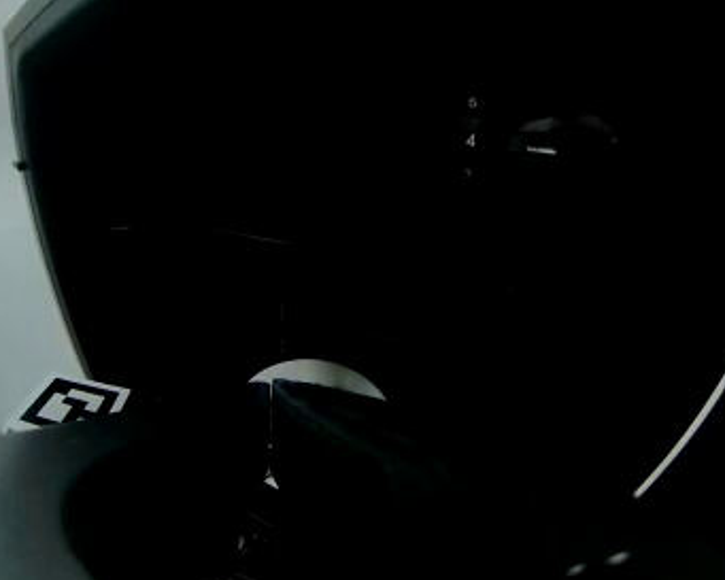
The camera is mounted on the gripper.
depth from camera for the spot at pixel [30, 100]
No need to be exact.
Answer: 12cm.
Distance between the spot at pixel [30, 83] and the spot at pixel [64, 404] please
No need to be exact.
Answer: 23cm.
Identify whichever of the spot at pixel [41, 213] and the spot at pixel [86, 3] lies farther from the camera.
Answer: The spot at pixel [41, 213].
Does the camera see the spot at pixel [75, 18] from a shorter distance than the spot at pixel [30, 83]? Return a boolean.
Answer: True
Give the depth of the spot at pixel [39, 211] relative to the camera. No need to be exact.
Answer: 16cm.
What's the z-distance of the spot at pixel [64, 404] from the camera? No need to be exact.
Answer: 15cm.
